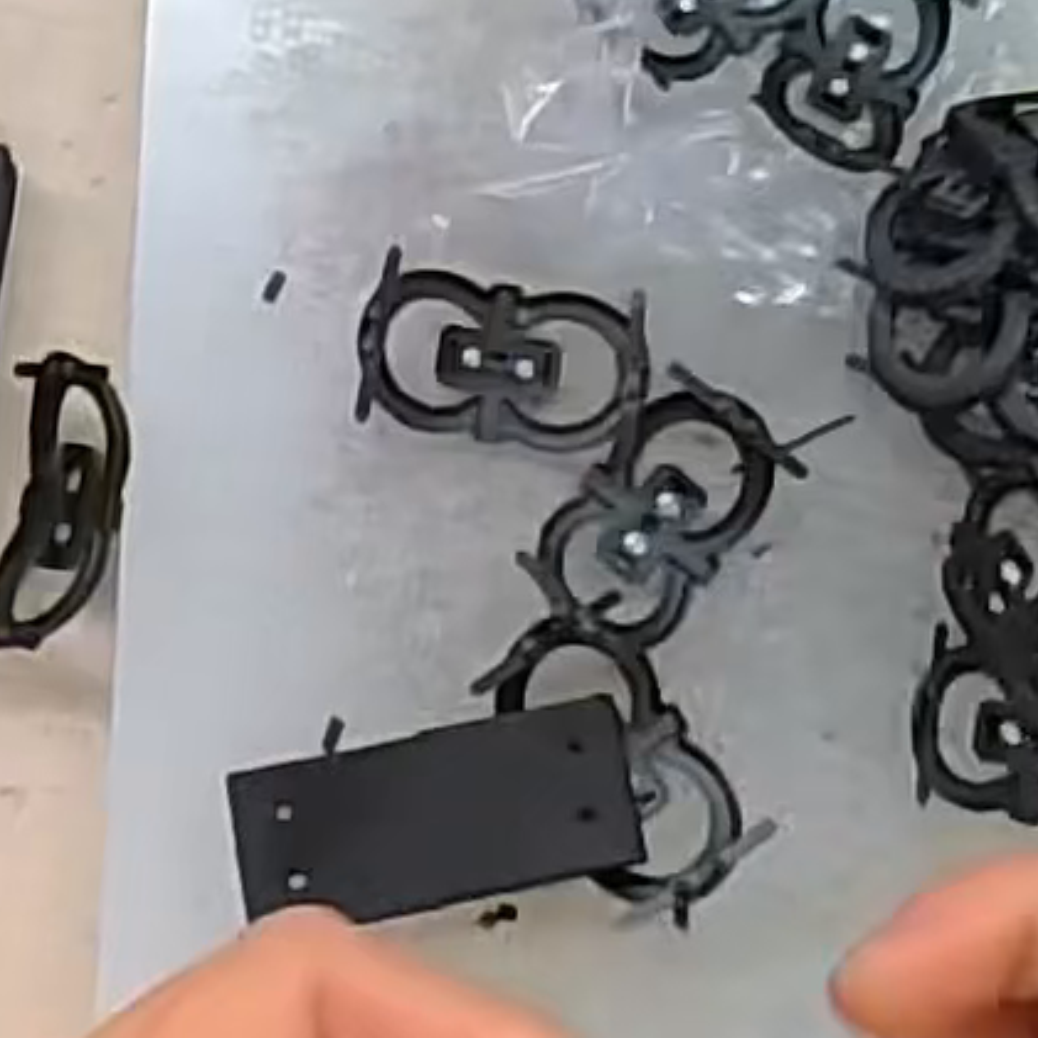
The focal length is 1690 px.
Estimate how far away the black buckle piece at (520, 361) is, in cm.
28.0
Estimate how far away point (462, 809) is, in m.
0.263
